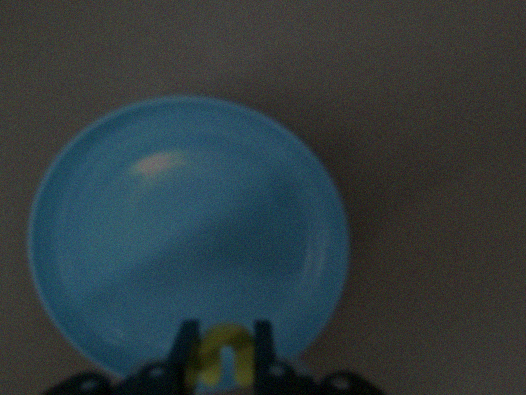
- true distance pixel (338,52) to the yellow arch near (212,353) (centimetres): 18.6
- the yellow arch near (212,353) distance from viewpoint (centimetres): 14.9
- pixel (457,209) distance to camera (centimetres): 26.4
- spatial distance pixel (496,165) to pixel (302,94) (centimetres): 14.3
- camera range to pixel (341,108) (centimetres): 24.0
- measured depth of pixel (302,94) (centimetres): 23.5
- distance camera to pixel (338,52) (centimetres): 23.1
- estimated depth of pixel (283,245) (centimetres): 25.0
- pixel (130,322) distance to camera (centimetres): 25.0
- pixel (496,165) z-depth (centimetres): 25.9
